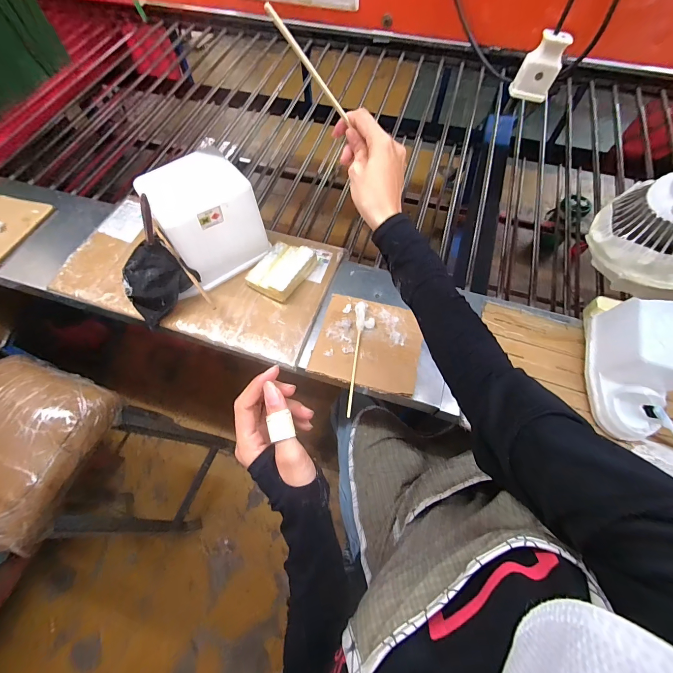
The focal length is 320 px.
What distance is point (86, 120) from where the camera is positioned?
0.992 m

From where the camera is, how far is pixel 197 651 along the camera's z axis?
3.219ft

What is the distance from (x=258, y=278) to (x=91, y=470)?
968 millimetres

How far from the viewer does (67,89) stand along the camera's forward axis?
0.980 metres

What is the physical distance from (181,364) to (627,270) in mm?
1446

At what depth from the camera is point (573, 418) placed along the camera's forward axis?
26.9 centimetres

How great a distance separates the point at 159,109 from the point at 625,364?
4.566 feet

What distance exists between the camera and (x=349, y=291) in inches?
24.51

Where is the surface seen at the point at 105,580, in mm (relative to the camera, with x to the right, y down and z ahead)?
(-724, 764, 1015)

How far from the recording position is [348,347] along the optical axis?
55.2 cm

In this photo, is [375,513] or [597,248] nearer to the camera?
[597,248]

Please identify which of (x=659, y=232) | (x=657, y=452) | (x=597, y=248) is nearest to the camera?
(x=659, y=232)

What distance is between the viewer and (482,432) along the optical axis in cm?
32.0

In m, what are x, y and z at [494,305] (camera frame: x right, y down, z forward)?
(0.290, -0.058, 0.598)

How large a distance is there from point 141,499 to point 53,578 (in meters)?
0.288

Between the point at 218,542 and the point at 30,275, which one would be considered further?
the point at 218,542

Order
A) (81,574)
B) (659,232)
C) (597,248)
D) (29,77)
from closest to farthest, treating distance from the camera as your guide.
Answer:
(659,232) < (597,248) < (29,77) < (81,574)

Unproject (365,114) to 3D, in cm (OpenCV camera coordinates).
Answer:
(3.2, -24.2, 35.4)

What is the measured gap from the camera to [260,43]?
1.082 meters

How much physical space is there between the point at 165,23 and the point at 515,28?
57.43 inches

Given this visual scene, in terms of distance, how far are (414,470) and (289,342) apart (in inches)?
13.58

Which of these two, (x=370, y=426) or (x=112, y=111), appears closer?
(x=370, y=426)

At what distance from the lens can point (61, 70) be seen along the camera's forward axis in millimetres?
968
